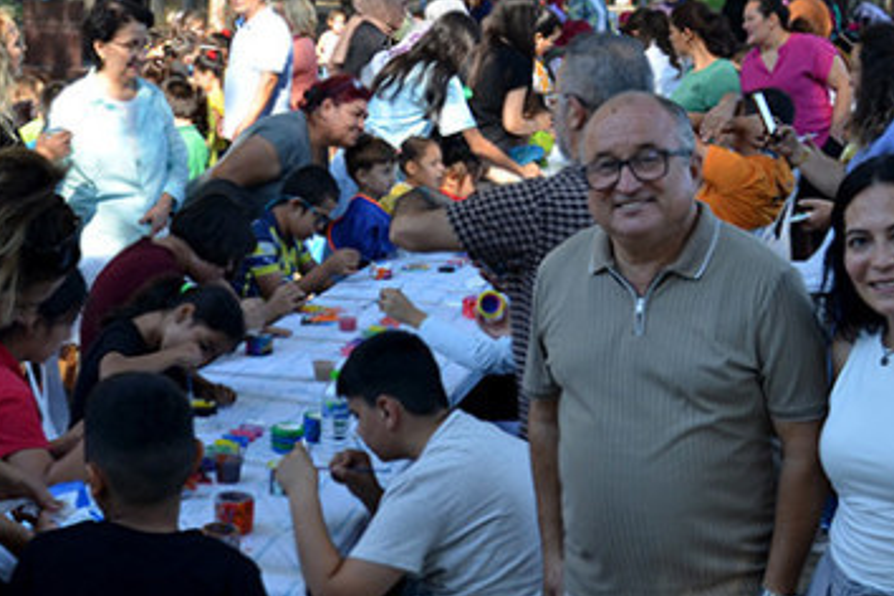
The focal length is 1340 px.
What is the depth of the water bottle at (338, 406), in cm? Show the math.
Endpoints: (334, 368), (349, 448)
Actual size ≈ 24.7 cm
Apparent size = √((349 − 334)² + (448 − 368)²) = 81 px
Distance = focal length × actual size / apparent size = 1340 × 24.7 / 81 = 408.6 cm
